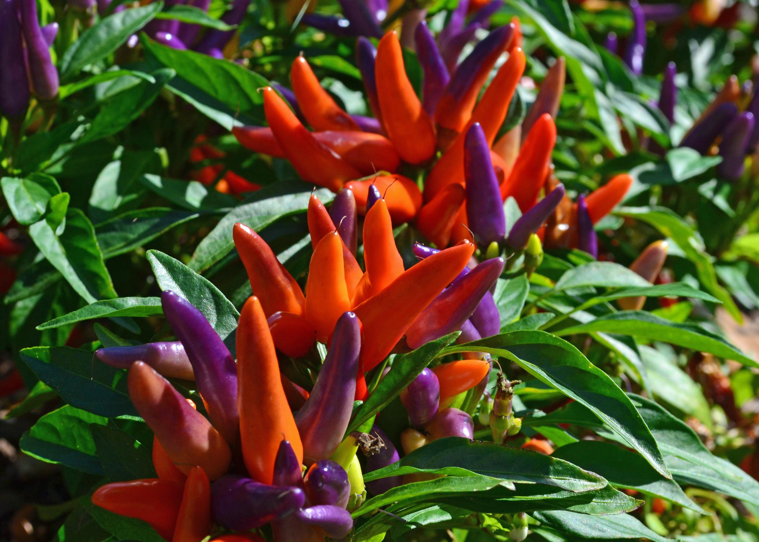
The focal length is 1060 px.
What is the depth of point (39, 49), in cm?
39.2
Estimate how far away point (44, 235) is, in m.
0.382
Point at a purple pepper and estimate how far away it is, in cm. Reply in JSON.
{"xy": [206, 363], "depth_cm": 27.6}
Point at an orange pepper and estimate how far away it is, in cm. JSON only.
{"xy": [261, 395], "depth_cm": 26.9}
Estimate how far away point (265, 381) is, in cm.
26.8
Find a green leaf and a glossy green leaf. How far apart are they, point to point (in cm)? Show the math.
Green leaf: pixel (491, 464), depth ≈ 29.1 cm
Glossy green leaf: pixel (573, 383), depth ≈ 30.4 cm
Gap across the image ≈ 3.2 cm
Depth gap = 30.4 - 29.1 = 1.3 cm
Straight-line distance = √(gap across the image² + depth gap²) = √(3.2² + 1.3²) = 3.5 cm
